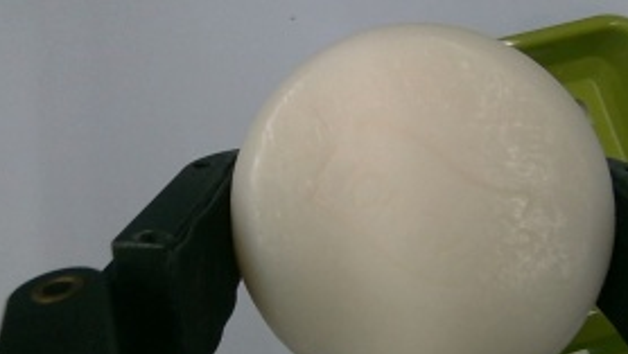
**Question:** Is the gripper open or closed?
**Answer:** Closed around a round object

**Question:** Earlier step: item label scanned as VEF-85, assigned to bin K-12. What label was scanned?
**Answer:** The scanned label was VEF-85.

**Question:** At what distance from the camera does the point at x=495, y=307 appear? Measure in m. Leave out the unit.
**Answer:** 0.070

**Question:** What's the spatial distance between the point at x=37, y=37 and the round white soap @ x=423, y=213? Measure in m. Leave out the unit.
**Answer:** 0.246

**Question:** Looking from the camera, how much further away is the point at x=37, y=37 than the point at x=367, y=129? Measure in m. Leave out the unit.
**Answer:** 0.177

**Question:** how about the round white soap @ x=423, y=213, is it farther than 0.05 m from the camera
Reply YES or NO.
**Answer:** YES

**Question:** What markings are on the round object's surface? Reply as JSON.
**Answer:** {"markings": ["faint whitish flecks", "faint curved line"]}

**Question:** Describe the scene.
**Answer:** A smooth, round, off-white object fills much of the view, with dark gripper fingers on either side of it. Behind it are a plain pale grey surface and part of a green tray-like container on the right.

